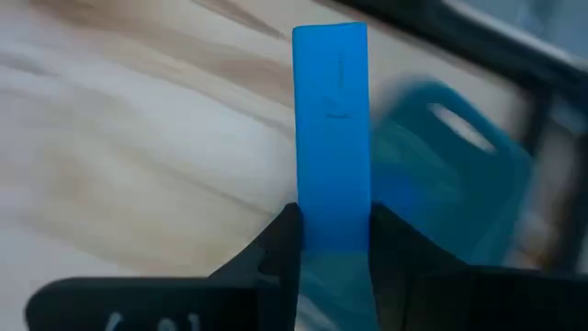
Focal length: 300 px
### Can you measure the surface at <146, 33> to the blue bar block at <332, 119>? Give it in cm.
roughly 19.6 cm

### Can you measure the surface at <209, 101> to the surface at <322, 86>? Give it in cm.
roughly 14.9 cm

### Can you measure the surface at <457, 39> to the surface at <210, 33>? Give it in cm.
roughly 19.0 cm

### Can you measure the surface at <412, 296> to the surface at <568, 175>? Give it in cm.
roughly 25.2 cm

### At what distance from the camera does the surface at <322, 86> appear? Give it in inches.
roughly 3.7 in

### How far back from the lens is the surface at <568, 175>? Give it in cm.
roughly 23.0 cm

